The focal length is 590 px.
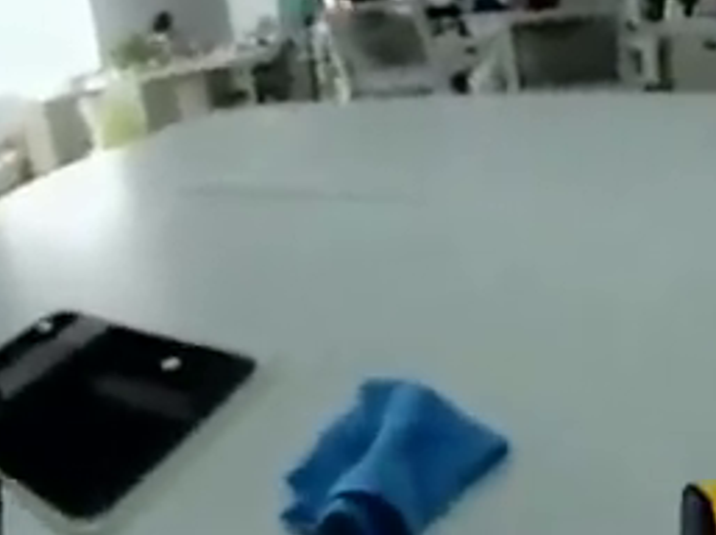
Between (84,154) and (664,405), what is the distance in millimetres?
4962

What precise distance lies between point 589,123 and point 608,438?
2.216 feet

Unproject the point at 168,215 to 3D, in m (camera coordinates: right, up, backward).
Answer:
(-0.230, 0.061, -0.688)

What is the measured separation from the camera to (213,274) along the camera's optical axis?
510mm

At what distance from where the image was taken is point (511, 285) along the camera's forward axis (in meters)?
0.423

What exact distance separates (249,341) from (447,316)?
137 millimetres

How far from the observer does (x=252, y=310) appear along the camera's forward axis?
17.26 inches

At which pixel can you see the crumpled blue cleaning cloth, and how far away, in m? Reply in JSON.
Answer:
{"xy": [391, 472], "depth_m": 0.238}

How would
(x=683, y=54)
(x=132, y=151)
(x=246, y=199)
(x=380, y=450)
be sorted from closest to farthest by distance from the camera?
(x=380, y=450), (x=246, y=199), (x=132, y=151), (x=683, y=54)

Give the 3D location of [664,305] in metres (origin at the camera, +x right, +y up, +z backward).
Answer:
(0.209, -0.028, -0.363)

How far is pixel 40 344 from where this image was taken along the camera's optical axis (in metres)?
0.416

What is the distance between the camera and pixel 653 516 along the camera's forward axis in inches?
8.54

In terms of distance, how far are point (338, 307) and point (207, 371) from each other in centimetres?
11.3

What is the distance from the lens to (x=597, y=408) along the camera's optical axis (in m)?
0.288

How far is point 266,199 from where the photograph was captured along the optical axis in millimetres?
688

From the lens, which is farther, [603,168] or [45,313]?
[603,168]

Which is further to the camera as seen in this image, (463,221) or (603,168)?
(603,168)

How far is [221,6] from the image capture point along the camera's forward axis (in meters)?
6.287
